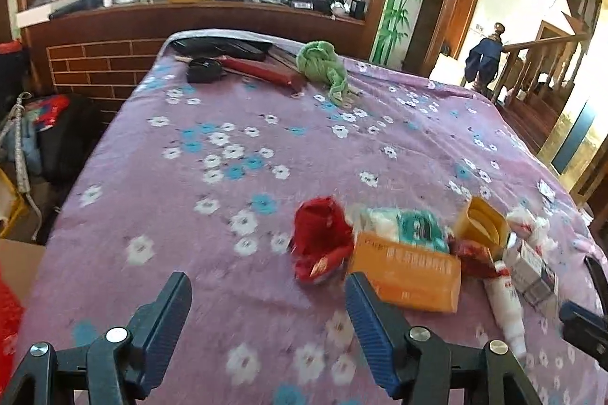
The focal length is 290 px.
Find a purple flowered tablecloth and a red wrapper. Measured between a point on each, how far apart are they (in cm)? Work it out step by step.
Purple flowered tablecloth: pixel (224, 153), depth ≈ 30.7 cm
Red wrapper: pixel (320, 237), depth ≈ 20.4 cm
Gap across the image ≈ 11.5 cm
Depth gap = 30.7 - 20.4 = 10.3 cm
Distance = sqrt(gap across the image^2 + depth gap^2) = sqrt(11.5^2 + 10.3^2) = 15.4 cm
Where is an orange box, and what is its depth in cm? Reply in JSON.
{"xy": [406, 274], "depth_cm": 19.2}
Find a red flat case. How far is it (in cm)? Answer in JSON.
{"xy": [261, 70], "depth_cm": 44.2}
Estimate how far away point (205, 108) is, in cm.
37.4
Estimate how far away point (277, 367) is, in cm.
16.5
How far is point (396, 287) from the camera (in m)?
0.190
